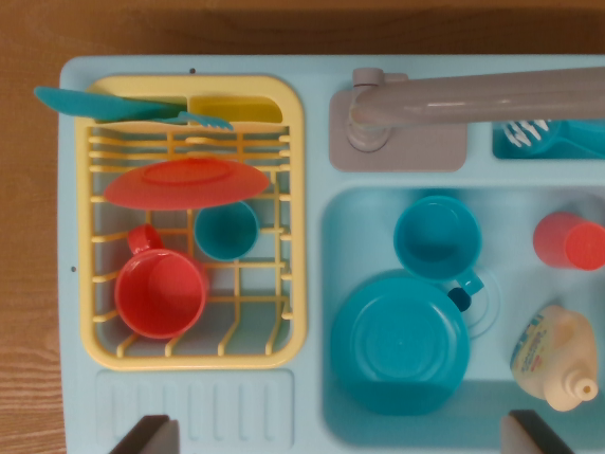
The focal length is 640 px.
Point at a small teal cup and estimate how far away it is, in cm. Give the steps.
Position in the image: (225, 231)
Edge pixels: (196, 239), (259, 226)
Apparent span = √((259 − 196)² + (239 − 226)²) = 64 px
Actual span ≈ 4.1 cm
Distance = focal length × actual span ÷ apparent span = 640 × 4.1 ÷ 64 = 41.0 cm
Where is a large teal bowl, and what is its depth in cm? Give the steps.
Position in the image: (400, 343)
Edge pixels: (400, 276), (400, 414)
Apparent span = 414 − 276 = 138 px
Actual span ≈ 9.7 cm
Distance = focal length × actual span ÷ apparent span = 640 × 9.7 ÷ 138 = 45.0 cm
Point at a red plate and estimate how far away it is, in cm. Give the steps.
Position in the image: (185, 181)
Edge pixels: (104, 190), (267, 177)
Apparent span = √((267 − 104)² + (190 − 177)²) = 164 px
Actual span ≈ 9.6 cm
Distance = focal length × actual span ÷ apparent span = 640 × 9.6 ÷ 164 = 37.5 cm
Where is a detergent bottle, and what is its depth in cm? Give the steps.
Position in the image: (553, 355)
Edge pixels: (538, 398), (587, 319)
Apparent span = √((587 − 538)² + (398 − 319)²) = 93 px
Actual span ≈ 5.9 cm
Distance = focal length × actual span ÷ apparent span = 640 × 5.9 ÷ 93 = 40.6 cm
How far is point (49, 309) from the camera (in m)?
0.51
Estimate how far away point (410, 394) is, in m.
0.46
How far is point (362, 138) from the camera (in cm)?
35.2
